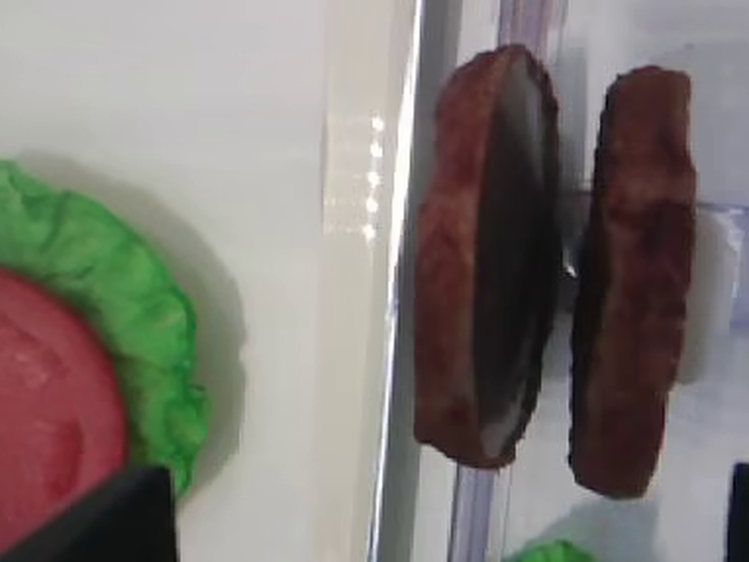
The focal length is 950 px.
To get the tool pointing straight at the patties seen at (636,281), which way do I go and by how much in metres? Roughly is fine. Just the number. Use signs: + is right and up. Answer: [0.03, 0.01]
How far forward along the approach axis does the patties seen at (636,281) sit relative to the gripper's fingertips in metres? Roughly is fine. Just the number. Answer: 0.05
